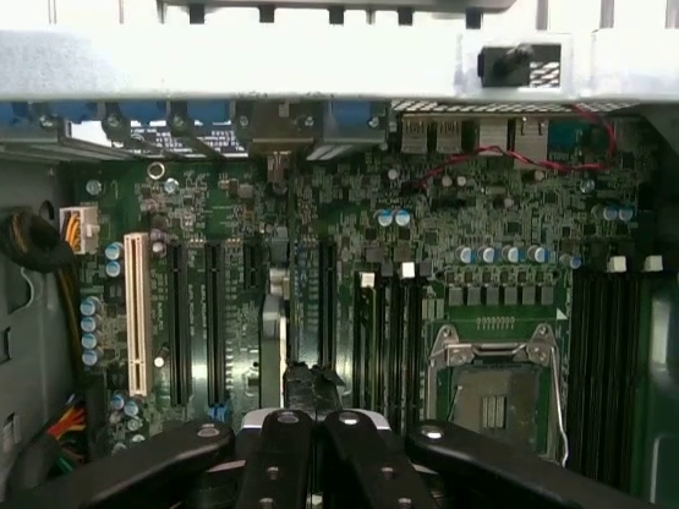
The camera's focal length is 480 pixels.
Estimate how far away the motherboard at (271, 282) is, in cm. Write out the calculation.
Physical size ≈ 27.4 cm
Edge pixels: (81, 278), (572, 290)
Apparent size = √((572 - 81)² + (290 - 278)²) = 491 px
Depth = focal length × physical size / apparent size = 480 × 27.4 / 491 = 26.8 cm
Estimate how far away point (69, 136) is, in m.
0.15
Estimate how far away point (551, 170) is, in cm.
26.4
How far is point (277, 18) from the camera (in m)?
0.27
